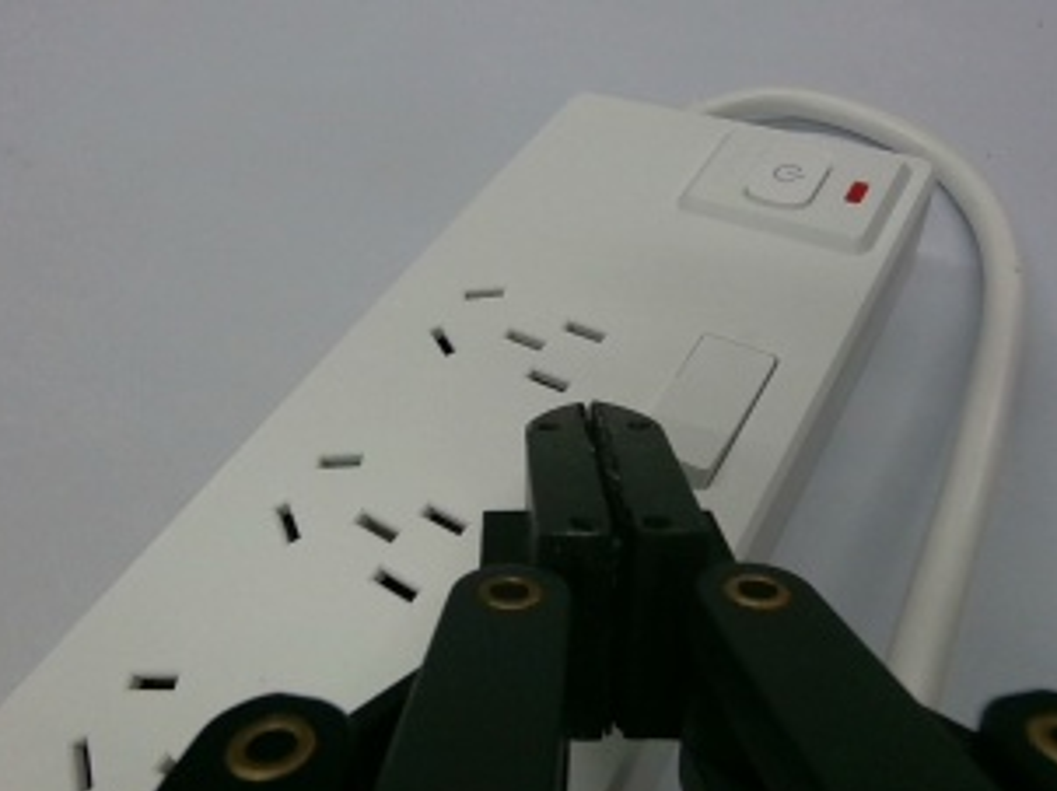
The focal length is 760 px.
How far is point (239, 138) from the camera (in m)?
0.25
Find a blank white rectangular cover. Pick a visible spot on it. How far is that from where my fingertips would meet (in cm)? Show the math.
Where the fingertips would meet: at (583, 463), depth ≈ 11.2 cm
Blank white rectangular cover: at (719, 404), depth ≈ 12.3 cm
Forward = object depth - fingertip depth = 12.3 - 11.2 = 1.1 cm
Right of the fingertips ≈ 2.3 cm
Down from the fingertips ≈ -0.9 cm
Distance = √(forward² + right² + down²) = √(1.1² + 2.3² + (-0.9)²) = 2.7 cm
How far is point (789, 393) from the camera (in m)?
0.12
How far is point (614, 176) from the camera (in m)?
0.16
